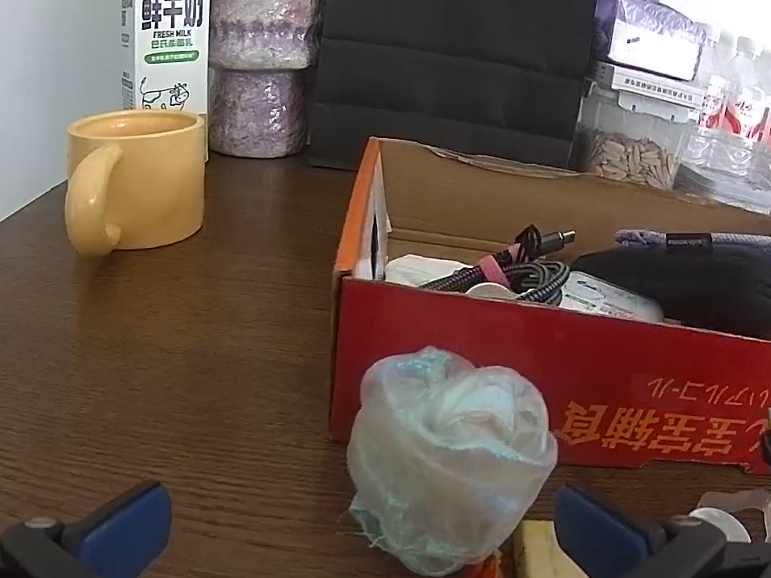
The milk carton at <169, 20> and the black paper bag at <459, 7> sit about 10.5in from each other.
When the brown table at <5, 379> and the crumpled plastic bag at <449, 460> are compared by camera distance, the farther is the brown table.
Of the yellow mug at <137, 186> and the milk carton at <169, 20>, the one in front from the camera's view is the yellow mug.
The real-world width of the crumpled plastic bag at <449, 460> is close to 2.3in.
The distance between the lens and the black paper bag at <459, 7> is 19.6in.
